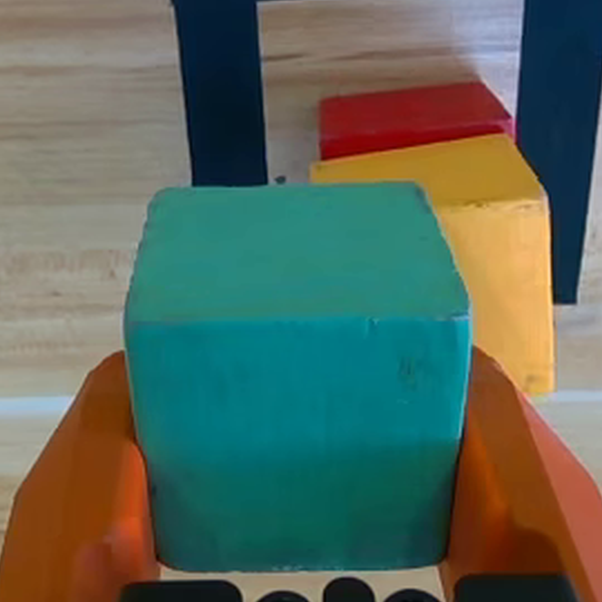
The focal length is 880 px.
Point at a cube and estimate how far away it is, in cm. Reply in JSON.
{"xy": [293, 371], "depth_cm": 10.6}
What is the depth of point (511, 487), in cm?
10.1
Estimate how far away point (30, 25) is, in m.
0.216
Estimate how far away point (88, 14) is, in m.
0.213
